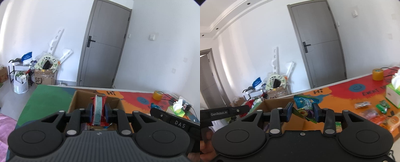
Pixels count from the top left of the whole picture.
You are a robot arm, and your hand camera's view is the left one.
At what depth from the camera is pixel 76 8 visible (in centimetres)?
131.4

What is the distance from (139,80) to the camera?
1.369 metres

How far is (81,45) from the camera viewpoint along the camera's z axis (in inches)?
66.43

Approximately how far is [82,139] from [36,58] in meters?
1.694

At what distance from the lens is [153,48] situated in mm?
1097

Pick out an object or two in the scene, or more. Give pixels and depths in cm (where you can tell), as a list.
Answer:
- grey door (103, 50): 184.7 cm
- tissue box (177, 111)
- open cardboard box (80, 98): 30.7 cm

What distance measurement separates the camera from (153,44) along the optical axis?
1.085 metres

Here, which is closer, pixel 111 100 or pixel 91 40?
pixel 111 100

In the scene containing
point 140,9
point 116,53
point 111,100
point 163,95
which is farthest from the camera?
point 116,53

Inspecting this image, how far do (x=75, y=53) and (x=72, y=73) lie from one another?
427 mm

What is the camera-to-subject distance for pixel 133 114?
0.093m

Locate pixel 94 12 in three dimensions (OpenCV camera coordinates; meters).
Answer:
(-0.096, -1.389, 1.444)

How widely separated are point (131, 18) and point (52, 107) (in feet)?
7.068

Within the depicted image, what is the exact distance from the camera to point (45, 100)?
1.170 ft

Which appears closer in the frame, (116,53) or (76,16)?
(76,16)

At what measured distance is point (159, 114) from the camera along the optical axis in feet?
0.507

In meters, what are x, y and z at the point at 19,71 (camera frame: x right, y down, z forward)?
(-1.512, -0.220, 1.284)

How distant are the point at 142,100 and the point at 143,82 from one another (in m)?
0.818
